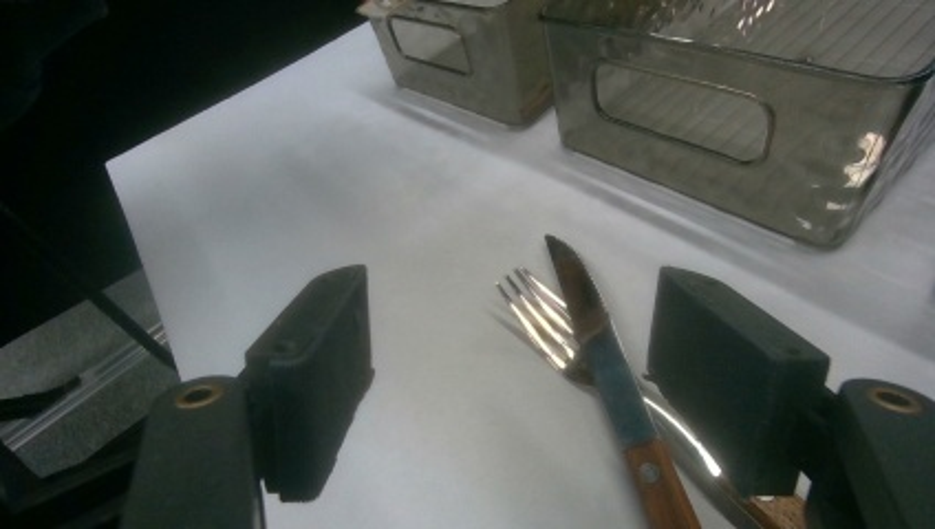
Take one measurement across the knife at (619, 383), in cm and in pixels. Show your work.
Real span ~ 1.3 cm
Endpoints: (600, 392), (634, 377)
Span in pixels = sqrt((634 - 600)**2 + (392 - 377)**2) = 37 px
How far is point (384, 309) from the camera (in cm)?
23.3
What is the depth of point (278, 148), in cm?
36.9
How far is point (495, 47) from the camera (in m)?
0.268
